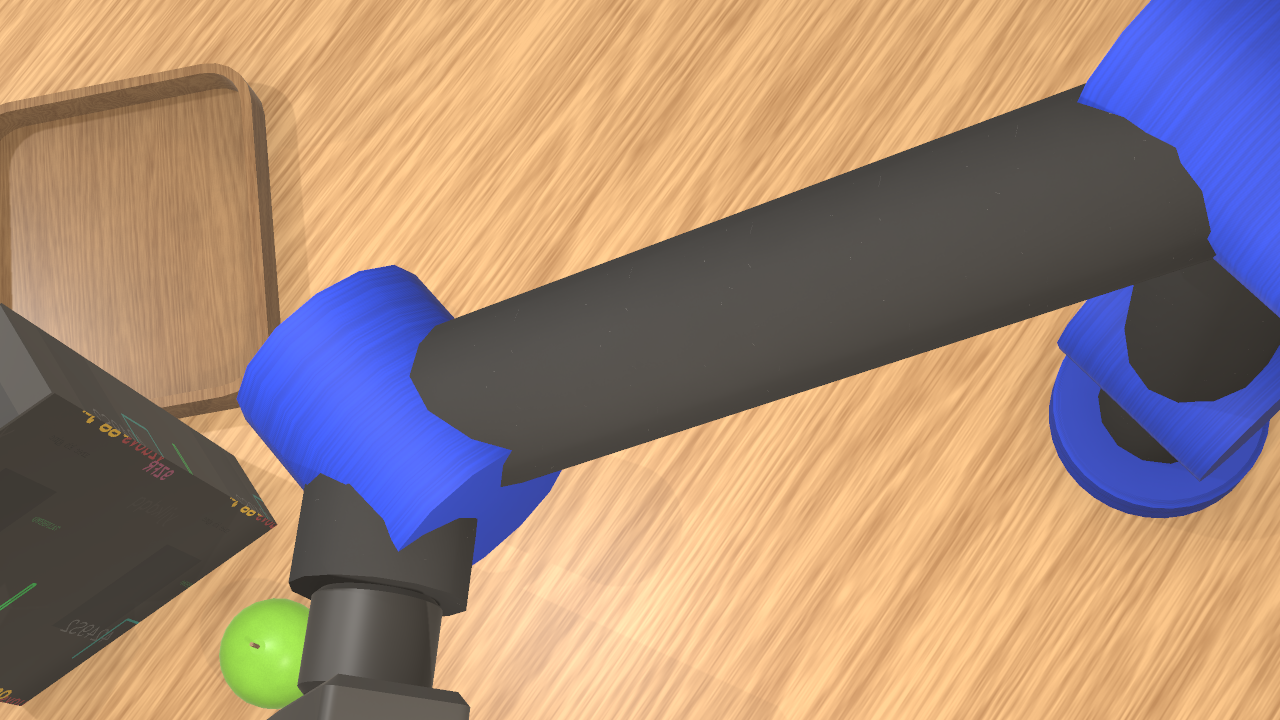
**In terms of distance from the camera, does the point at column 733, row 139 exceed the point at column 1079, row 313? True or false?**
True

**In terms of distance from the camera, does the point at column 183, row 509 exceed the point at column 51, row 107? True or false?**
False

**In terms of distance from the camera, does the point at column 86, row 75 exceed the point at column 1250, row 299? True or false?**
True

